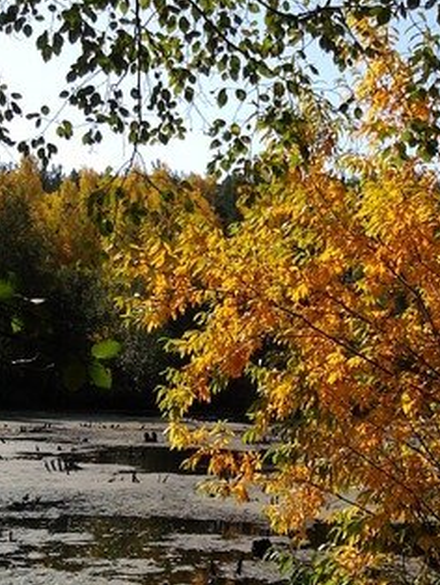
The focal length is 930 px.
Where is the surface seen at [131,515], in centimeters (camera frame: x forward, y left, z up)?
(1627, 155, -392)

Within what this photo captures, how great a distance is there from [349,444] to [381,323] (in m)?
0.66

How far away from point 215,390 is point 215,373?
0.15m

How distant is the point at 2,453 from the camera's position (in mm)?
24961

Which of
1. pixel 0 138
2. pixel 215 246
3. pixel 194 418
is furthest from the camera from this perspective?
pixel 194 418

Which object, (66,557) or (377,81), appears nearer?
(377,81)

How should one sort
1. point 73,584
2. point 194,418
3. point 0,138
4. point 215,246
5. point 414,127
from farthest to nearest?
point 194,418 → point 73,584 → point 215,246 → point 0,138 → point 414,127

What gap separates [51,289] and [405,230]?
3706 cm

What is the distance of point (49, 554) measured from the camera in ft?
42.5

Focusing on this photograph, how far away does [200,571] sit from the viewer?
11992 mm

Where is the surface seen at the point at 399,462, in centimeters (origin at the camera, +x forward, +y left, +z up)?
(480, -94, -89)

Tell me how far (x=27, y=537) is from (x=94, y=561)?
6.48ft

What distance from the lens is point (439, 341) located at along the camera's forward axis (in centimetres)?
464

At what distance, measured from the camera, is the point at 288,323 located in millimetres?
4754

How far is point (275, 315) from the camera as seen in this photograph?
471 centimetres

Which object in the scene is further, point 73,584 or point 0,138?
point 73,584

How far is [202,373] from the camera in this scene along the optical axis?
5.05 metres

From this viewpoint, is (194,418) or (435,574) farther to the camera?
(194,418)

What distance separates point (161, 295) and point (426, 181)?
1.49 m

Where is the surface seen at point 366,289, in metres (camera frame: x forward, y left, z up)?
(4.72, -0.75, 0.01)

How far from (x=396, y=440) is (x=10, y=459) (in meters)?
20.3

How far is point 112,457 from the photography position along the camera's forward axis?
25655 millimetres

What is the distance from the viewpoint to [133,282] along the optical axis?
5472 mm
